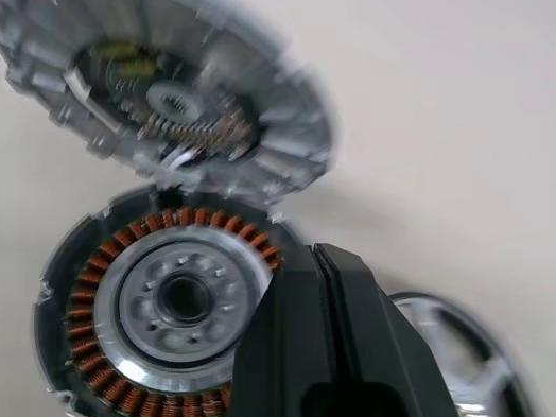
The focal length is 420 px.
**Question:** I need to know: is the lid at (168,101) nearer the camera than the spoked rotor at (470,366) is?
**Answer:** Yes

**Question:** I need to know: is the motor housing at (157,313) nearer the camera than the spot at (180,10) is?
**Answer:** No

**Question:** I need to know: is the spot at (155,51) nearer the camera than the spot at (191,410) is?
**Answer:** Yes

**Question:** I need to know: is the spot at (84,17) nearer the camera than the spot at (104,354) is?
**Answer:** Yes

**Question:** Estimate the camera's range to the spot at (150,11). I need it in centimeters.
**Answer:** About 8.4 cm

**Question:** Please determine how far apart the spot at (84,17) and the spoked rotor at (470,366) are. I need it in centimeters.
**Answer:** About 16.0 cm

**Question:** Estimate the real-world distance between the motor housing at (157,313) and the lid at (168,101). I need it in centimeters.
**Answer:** About 7.0 cm

